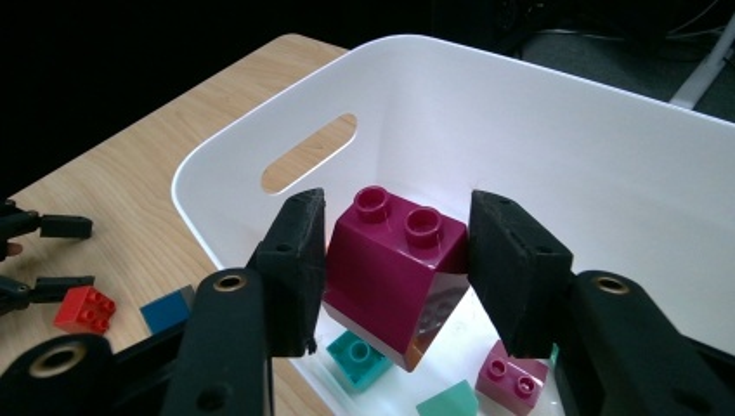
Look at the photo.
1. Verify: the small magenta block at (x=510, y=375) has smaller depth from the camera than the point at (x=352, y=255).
no
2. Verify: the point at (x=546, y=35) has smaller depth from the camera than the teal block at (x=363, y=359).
no
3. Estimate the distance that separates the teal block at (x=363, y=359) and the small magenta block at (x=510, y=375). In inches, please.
Approximately 3 in.
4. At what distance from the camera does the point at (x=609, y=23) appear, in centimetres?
Approximately 144 cm.
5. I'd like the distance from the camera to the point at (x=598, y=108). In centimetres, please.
Depth: 18 cm.
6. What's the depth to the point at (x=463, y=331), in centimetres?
Its depth is about 26 cm.
